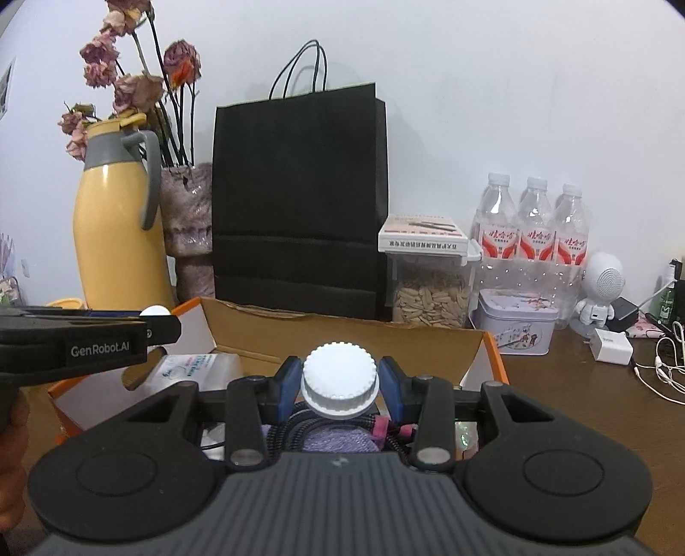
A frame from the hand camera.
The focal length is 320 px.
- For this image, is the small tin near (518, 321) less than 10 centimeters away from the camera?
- No.
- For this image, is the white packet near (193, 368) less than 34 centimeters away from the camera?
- Yes.
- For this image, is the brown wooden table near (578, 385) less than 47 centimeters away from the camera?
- Yes.
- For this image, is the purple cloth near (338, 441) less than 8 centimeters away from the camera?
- No.
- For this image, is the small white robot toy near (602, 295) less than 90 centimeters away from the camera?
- Yes.
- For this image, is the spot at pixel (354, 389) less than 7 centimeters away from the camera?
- No.
